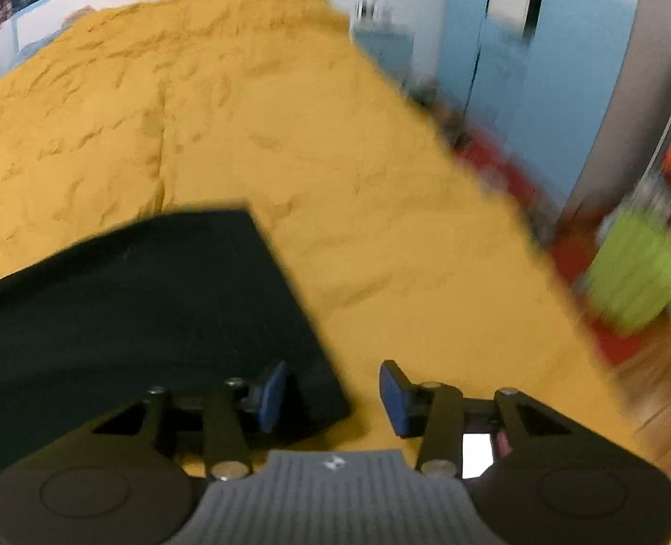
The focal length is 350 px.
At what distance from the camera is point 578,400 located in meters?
0.203

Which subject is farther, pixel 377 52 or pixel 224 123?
pixel 377 52

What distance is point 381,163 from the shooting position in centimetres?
37.8

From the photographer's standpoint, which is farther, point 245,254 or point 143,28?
point 143,28

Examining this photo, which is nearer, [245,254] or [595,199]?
[245,254]

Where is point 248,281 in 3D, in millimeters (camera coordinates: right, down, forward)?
(-58, 6, 233)

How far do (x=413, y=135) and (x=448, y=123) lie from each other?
1.496m

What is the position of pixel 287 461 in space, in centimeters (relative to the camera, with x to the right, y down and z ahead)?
(-0.9, 3.6, 6.2)

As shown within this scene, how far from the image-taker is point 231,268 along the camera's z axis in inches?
9.44

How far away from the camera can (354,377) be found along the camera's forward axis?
206 millimetres

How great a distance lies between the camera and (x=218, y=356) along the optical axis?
0.642 feet

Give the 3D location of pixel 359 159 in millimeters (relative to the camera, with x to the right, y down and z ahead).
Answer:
(26, -125, 381)

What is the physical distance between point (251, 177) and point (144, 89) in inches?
18.38

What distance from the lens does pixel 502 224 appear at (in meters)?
0.327

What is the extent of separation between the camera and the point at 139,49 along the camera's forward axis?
86.9cm

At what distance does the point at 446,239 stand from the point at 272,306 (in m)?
0.163

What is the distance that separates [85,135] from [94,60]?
770mm

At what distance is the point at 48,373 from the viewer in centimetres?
17.8

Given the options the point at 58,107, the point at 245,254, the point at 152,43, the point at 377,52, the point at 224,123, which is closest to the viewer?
the point at 245,254

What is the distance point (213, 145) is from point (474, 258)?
0.324 metres

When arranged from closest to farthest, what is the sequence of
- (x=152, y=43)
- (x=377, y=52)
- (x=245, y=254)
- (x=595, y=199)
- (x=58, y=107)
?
(x=245, y=254), (x=58, y=107), (x=152, y=43), (x=595, y=199), (x=377, y=52)

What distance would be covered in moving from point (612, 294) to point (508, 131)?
854mm

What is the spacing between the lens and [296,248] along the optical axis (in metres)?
0.280
